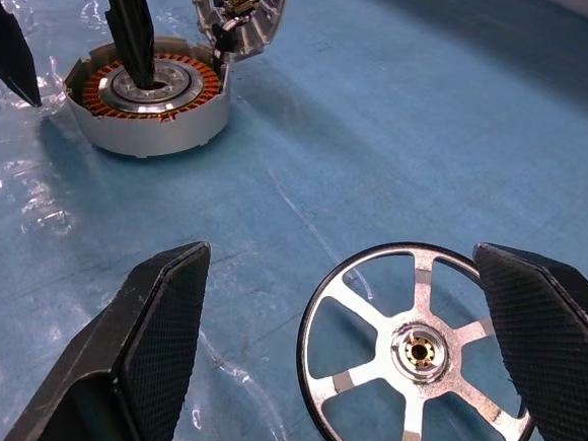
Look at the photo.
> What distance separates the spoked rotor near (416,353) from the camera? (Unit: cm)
Approximately 13.6 cm.
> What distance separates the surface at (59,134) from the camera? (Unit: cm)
Approximately 24.4 cm.
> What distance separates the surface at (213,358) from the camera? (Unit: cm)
Approximately 16.1 cm.
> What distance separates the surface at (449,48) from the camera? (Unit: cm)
Approximately 36.5 cm.
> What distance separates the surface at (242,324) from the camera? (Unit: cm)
Approximately 17.1 cm.
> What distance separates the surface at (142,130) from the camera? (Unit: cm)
Approximately 21.3 cm.
